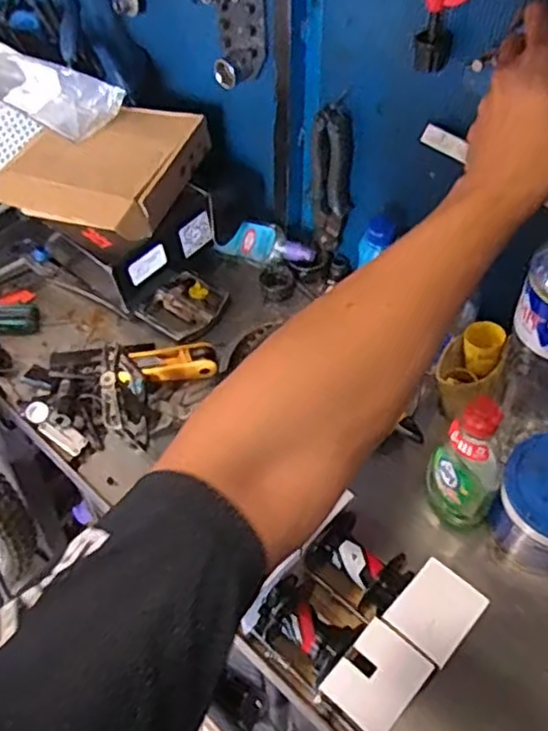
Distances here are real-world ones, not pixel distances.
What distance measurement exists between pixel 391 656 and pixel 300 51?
58.9cm

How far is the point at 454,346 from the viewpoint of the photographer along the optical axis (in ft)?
2.334

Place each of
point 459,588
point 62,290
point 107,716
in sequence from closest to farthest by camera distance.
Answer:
point 107,716
point 459,588
point 62,290

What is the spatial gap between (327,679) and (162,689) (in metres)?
0.310

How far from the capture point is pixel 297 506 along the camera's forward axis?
312mm

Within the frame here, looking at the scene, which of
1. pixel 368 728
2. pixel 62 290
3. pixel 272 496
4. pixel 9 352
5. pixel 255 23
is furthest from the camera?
pixel 62 290

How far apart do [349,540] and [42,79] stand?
0.672 metres

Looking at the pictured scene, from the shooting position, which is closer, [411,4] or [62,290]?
[411,4]

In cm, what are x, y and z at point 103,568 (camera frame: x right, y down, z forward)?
(-6.6, 7.8, 25.8)

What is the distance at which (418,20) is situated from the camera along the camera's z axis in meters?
0.601

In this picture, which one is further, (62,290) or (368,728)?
(62,290)

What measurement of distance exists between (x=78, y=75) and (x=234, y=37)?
20.7 centimetres

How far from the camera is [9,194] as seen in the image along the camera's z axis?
76.9 cm

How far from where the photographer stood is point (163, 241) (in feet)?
2.556

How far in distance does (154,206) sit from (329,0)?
292 millimetres

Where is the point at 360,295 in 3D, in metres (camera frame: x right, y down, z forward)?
(0.046, -0.037, 0.355)

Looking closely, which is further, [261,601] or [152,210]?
[152,210]

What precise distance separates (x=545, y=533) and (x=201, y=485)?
40.9 centimetres

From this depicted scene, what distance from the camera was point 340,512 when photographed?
1.994 ft

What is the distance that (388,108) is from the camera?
0.684 metres

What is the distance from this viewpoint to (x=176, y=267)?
82.6 cm

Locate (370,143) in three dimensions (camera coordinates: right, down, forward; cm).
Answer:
(10.4, -24.1, 72.6)

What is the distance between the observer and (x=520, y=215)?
1.297 ft
